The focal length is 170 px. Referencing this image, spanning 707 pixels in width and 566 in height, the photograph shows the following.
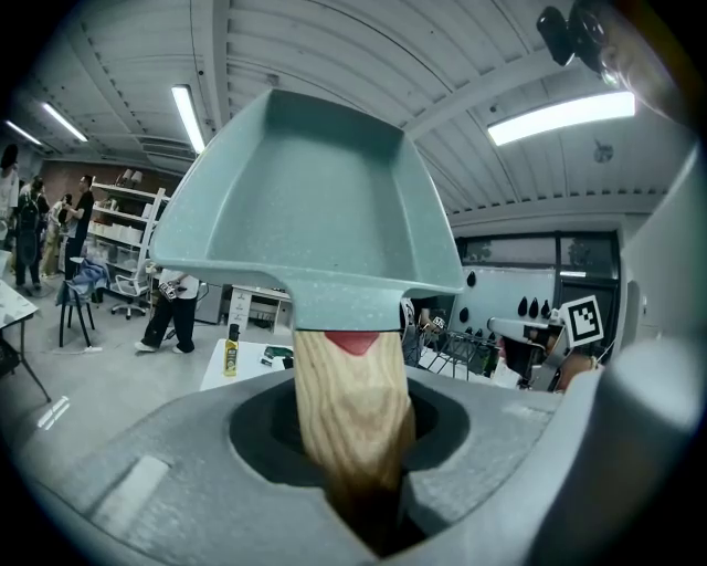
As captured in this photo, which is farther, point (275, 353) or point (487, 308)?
point (487, 308)

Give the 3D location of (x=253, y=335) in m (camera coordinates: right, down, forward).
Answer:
(-1.655, 0.943, 2.562)

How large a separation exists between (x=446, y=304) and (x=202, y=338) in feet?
13.793

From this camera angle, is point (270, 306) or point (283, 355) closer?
point (283, 355)

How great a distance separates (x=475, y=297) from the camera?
2612mm

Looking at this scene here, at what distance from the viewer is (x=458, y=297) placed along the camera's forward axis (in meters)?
2.863

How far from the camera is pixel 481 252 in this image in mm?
2678

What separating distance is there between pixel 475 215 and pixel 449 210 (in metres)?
0.491

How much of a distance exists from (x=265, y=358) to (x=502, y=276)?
3412mm

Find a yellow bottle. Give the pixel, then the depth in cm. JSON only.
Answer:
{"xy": [231, 353], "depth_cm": 52.8}

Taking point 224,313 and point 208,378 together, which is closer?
point 208,378

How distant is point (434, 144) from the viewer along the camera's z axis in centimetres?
147.1

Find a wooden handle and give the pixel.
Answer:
(348,411)

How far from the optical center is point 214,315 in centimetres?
235.3

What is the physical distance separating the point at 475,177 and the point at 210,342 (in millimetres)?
4290

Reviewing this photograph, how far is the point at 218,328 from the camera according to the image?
90.44 inches

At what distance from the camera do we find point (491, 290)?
2403mm

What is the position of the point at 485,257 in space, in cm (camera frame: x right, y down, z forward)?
(251.9, -44.1, 260.0)

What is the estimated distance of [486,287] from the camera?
8.135 feet
